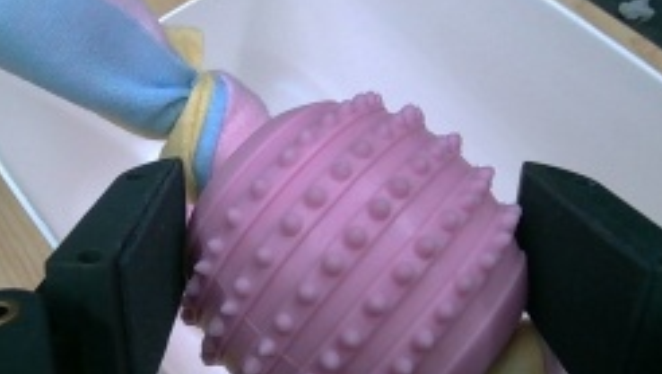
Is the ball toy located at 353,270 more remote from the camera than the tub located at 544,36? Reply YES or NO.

NO

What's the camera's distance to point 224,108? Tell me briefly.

The z-distance from the camera to point 224,108 is 10.3 cm.

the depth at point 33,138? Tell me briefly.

The depth of point 33,138 is 24.1 cm.

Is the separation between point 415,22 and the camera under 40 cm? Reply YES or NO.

YES

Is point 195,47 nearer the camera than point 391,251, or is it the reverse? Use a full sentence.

In the depth comparison of point 195,47 and point 391,251, the closer one is point 391,251.

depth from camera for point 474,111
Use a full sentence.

Relative to the camera, point 474,111 sits at a depth of 27.8 cm.

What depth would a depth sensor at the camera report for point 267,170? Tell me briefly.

The range from the camera to point 267,170 is 9.0 cm.

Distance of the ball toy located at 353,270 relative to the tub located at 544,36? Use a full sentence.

distance from the tub located at 544,36 to the ball toy located at 353,270 is roughly 17.9 cm

